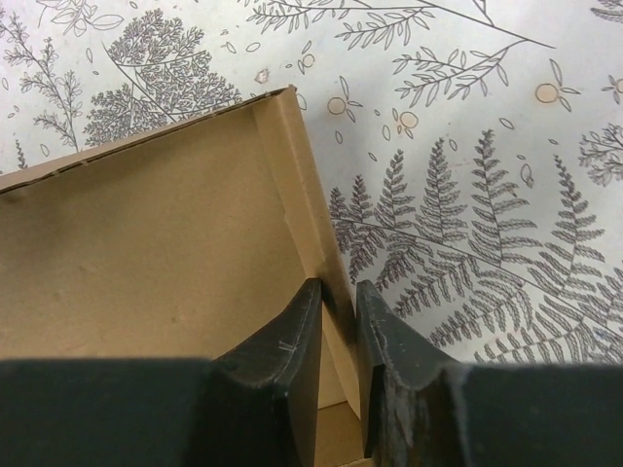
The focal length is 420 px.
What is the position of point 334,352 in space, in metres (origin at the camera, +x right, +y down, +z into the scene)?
(0.009, 0.047, 0.165)

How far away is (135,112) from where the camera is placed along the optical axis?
230 millimetres

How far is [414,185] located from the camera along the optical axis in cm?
18.0

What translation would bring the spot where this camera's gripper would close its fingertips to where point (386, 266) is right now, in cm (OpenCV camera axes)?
(2.3, -0.6, 3.4)

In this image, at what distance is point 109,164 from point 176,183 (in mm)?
23

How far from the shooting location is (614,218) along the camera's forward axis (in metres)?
0.153

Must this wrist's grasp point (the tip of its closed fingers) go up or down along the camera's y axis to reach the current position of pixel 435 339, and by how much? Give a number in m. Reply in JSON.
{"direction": "down", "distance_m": 0.025}

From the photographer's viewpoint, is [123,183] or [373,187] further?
[373,187]

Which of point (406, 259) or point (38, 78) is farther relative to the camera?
point (38, 78)

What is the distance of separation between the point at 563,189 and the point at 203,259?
143 millimetres

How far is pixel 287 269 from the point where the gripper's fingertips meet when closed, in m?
0.025

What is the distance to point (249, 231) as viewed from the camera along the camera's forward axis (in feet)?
0.523

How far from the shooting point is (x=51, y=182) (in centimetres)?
14.9

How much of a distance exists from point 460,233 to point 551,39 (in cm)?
8.7

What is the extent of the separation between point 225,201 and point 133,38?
13.6 cm

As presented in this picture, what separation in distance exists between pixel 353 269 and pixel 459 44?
107 mm

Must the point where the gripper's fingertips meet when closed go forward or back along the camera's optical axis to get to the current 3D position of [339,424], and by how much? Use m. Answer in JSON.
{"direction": "forward", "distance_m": 0.022}

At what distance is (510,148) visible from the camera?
16.7 cm

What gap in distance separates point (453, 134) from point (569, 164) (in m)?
0.047

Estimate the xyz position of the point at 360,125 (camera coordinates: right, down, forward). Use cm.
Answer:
(2.2, -4.9, 18.9)

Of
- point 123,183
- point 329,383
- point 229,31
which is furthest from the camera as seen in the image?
point 229,31

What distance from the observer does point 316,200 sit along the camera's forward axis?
128 mm

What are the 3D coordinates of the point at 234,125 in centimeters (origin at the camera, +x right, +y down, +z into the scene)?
(-2.7, -3.8, 15.0)

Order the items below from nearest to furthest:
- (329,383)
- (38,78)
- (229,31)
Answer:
(329,383) → (229,31) → (38,78)

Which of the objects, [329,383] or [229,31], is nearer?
[329,383]

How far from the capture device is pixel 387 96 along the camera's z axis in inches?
7.28

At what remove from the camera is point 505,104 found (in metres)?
0.168
